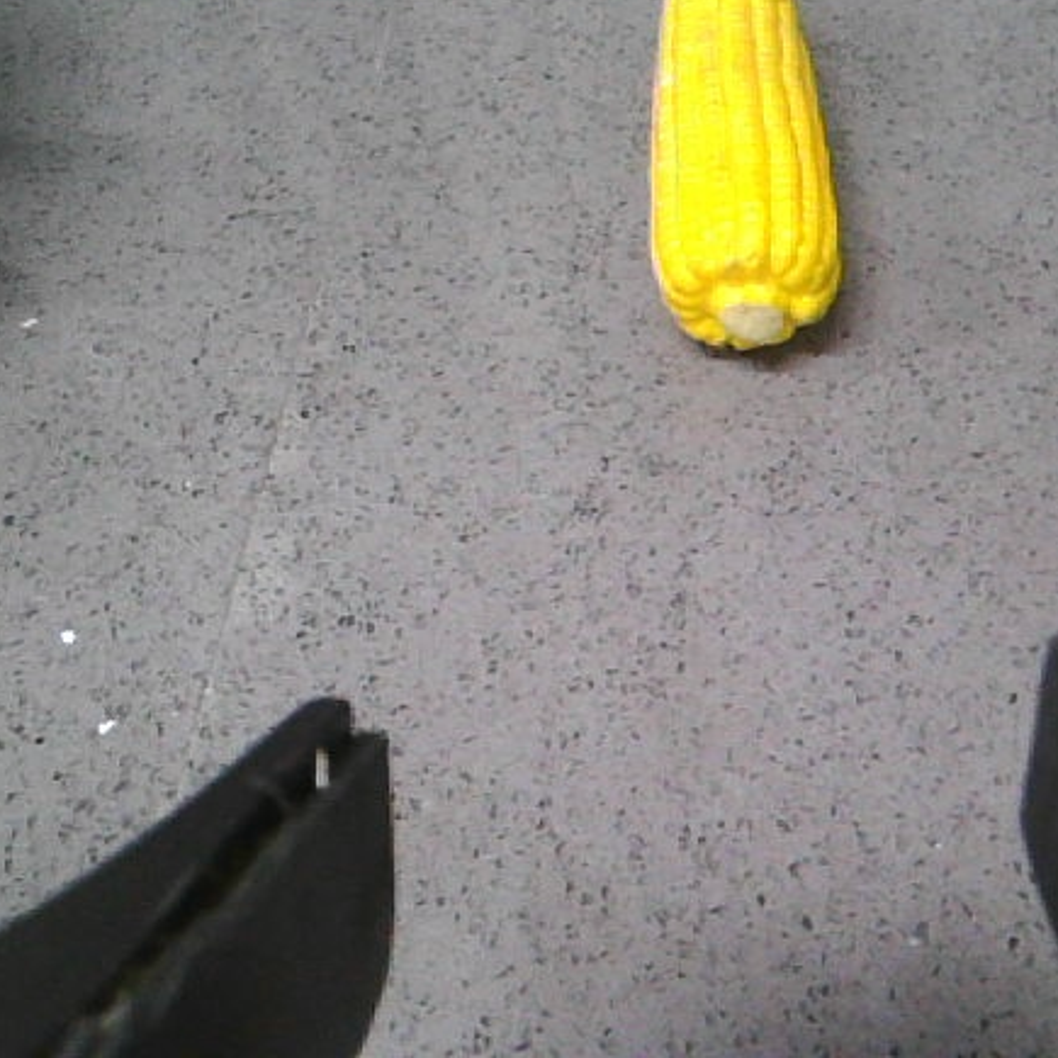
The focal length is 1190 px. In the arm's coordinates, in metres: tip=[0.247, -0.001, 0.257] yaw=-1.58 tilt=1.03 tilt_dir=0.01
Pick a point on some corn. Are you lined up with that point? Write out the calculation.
Corn: at (740, 134)
Where the gripper would land, going straight down: below the picture
Error right in the picture ~ 0.012 m
Error up in the picture ~ 0.223 m
Picture right, in the arm's axes = (cos(yaw), sin(yaw)) = (cos(-1.58), sin(-1.58)) = (-0.009, -1.000)
Picture up, in the arm's axes = (-sin(yaw), cos(yaw)) = (1.000, -0.009)
Move = error right * picture right + error up * picture up = 0.012 * (-0.009, -1.000) + 0.223 * (1.000, -0.009) = (0.223, -0.014) m
Target = tip + move = (0.247, -0.001) + (0.223, -0.014) = (0.470, -0.015) m
Distance to move = sqrt(0.223**2 + (-0.014)**2) = 0.223 m
Lined up (within 0.02 m)? 0.223 >= 0.02, so no
